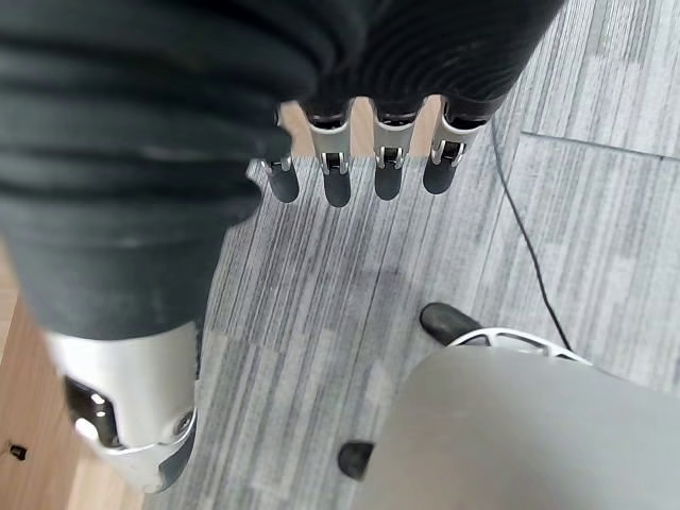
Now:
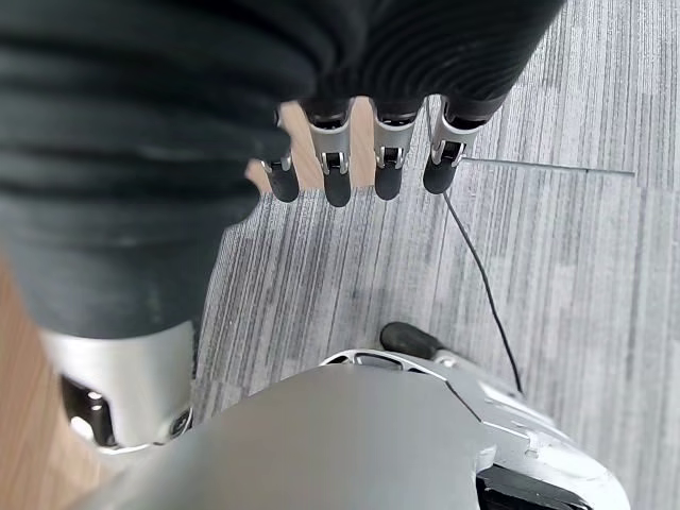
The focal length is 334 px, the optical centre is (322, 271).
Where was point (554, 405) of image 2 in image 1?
hidden
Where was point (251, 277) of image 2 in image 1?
[293, 245]
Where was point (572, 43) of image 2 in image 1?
[661, 14]
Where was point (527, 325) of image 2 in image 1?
[576, 317]
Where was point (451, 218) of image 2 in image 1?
[506, 198]
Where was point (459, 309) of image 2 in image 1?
[506, 294]
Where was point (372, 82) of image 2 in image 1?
on the gripper
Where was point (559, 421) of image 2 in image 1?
hidden
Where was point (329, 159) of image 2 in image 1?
on the gripper
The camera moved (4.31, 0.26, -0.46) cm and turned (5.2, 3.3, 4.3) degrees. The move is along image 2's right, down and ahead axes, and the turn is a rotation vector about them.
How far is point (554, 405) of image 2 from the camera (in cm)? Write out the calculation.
Same point in image 1: hidden, so can't triangulate
Depth ~ 54.0 cm
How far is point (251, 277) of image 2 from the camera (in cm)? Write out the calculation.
Same point in image 1: (293, 245)
Lens distortion: small
With the camera's turn undone = (293, 245) rotated by (-5.2, -3.3, -4.3) degrees = (273, 278)
Disparity in x = 273 - 251 = 22 px
Pixels from centre = 273 - 322 = -49 px
Depth = (focal length * move right - pixels from centre * move ahead) / disparity = (334 * 4.31 - (-49) * (-0.46)) / 22 = (1439.54 - 22.54) / 22 = 1417 / 22 = 64.4 cm
